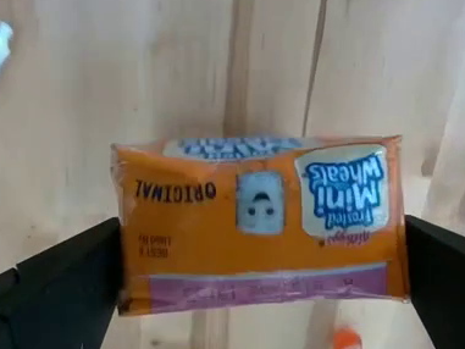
<question>How wide must the gripper open to fit around the orange cardboard box?
A: 2.7 cm
B: 8.3 cm
C: 5.7 cm
D: 4.0 cm</question>
<answer>D</answer>
<question>real length of the orange cardboard box?
A: 6.6 cm
B: 4.5 cm</question>
<answer>A</answer>
<question>From this vantage point, how far off is the orange cardboard box?
A: 4.5 cm
B: 9.0 cm</question>
<answer>B</answer>
